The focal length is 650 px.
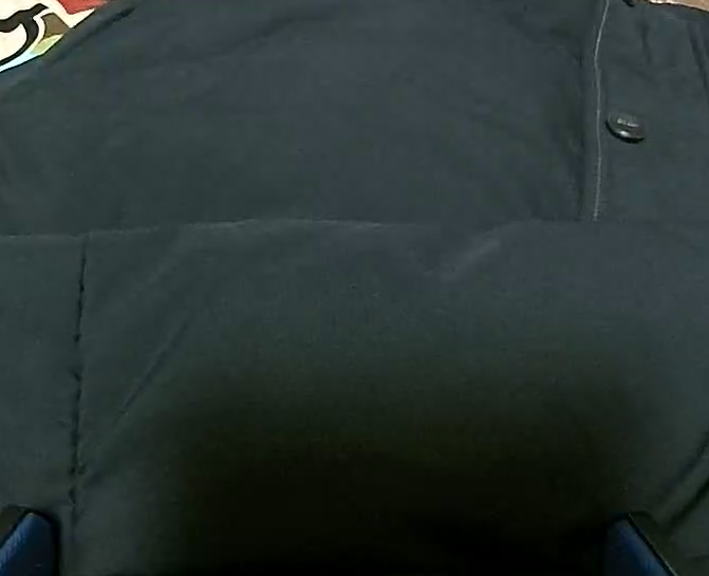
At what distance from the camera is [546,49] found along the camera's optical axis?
0.695ft

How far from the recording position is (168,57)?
0.202 metres

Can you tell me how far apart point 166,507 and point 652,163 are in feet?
0.526

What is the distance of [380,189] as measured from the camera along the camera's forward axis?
0.518 ft

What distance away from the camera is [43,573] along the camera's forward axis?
9.7 centimetres

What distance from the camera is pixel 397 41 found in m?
0.200

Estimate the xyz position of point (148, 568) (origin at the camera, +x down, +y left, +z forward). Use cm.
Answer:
(4.9, 3.6, 10.2)

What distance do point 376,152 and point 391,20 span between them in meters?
0.072

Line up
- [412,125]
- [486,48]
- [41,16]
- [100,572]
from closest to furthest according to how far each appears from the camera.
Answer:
[100,572] → [412,125] → [486,48] → [41,16]

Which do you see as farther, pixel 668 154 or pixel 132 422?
pixel 668 154

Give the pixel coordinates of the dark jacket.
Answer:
(339, 230)

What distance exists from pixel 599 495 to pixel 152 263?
0.097 m

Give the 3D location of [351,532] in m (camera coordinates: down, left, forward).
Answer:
(0.041, 0.000, 0.105)

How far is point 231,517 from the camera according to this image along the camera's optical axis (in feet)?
0.343

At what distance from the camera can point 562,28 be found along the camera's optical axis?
0.228 meters

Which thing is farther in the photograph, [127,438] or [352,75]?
[352,75]

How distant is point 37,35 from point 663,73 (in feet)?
1.707

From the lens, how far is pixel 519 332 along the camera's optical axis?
0.118 meters
